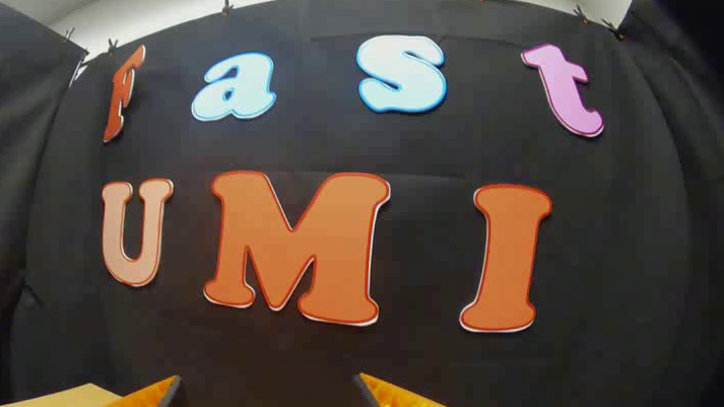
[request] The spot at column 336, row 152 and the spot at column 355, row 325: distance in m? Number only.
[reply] 0.347
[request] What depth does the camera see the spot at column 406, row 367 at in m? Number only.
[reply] 0.525
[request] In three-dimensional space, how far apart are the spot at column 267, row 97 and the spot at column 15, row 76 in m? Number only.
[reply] 0.769
